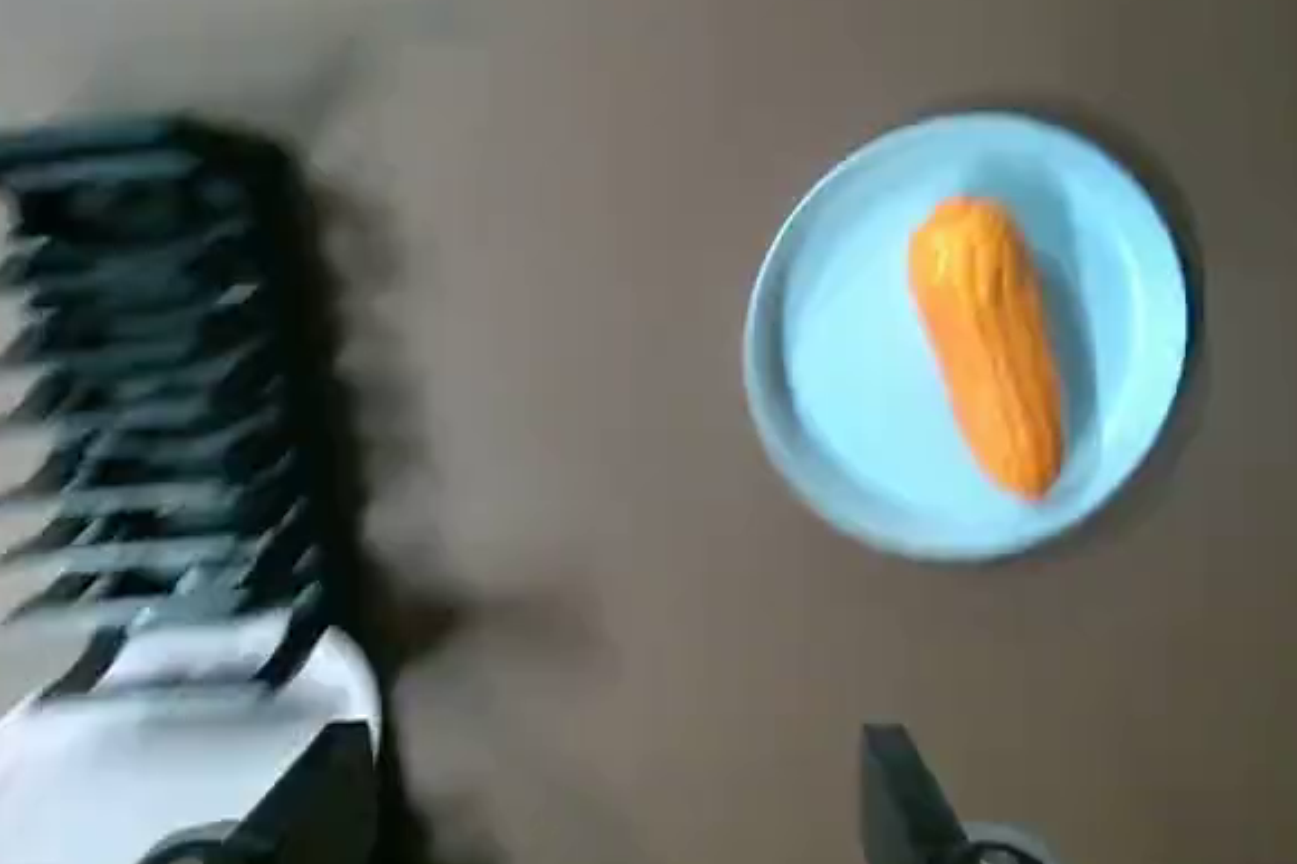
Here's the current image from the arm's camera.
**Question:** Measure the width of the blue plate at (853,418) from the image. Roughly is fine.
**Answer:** Around 191mm

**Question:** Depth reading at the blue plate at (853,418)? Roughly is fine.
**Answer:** Around 390mm

